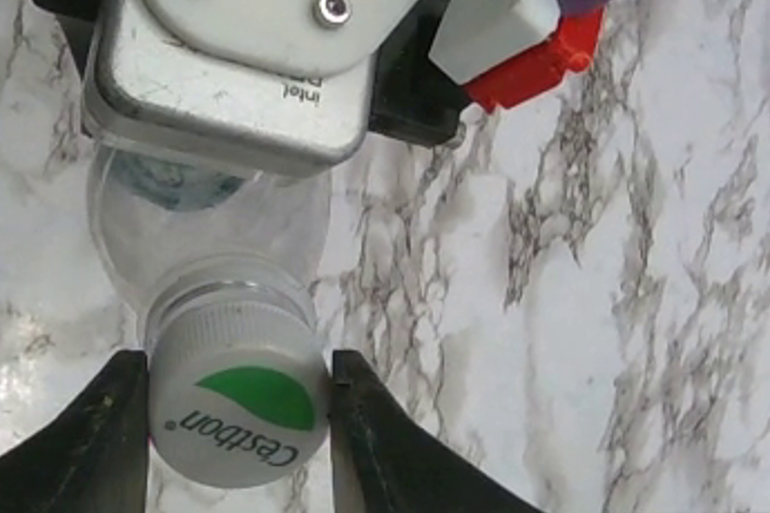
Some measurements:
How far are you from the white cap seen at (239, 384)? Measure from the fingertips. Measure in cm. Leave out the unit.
0.7
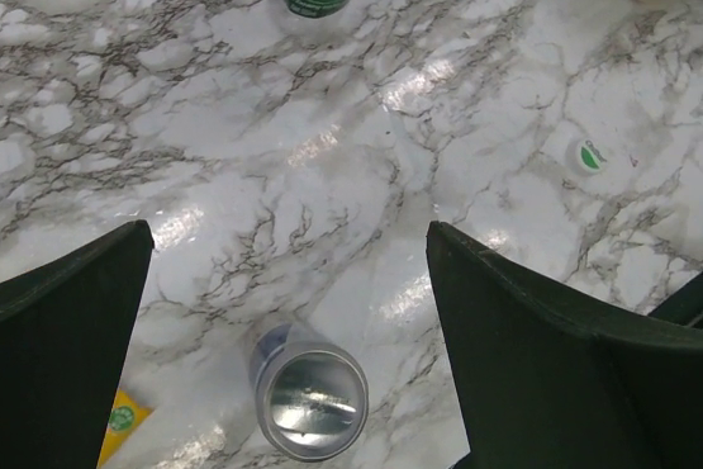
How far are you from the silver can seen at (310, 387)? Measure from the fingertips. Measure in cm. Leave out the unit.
10.1
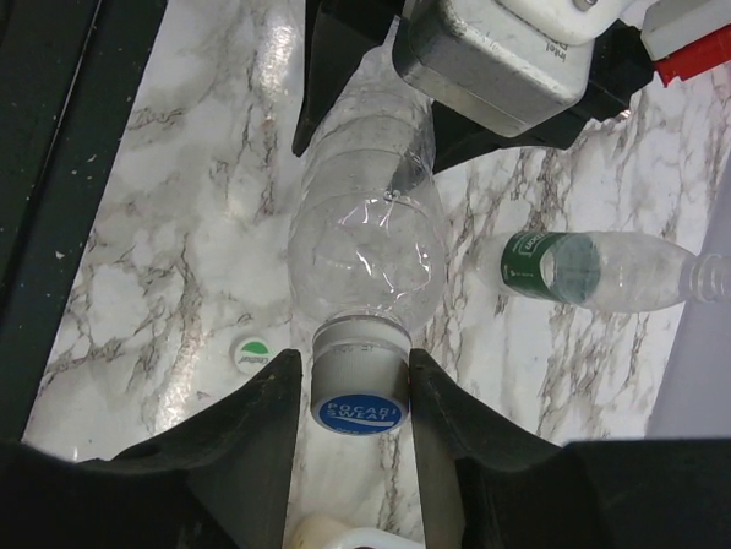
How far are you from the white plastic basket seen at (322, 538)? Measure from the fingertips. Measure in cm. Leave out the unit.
28.1
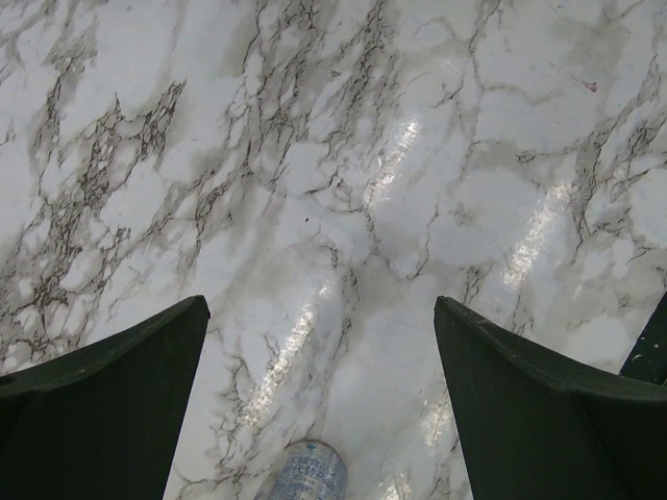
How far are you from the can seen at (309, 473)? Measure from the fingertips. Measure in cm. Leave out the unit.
13.5
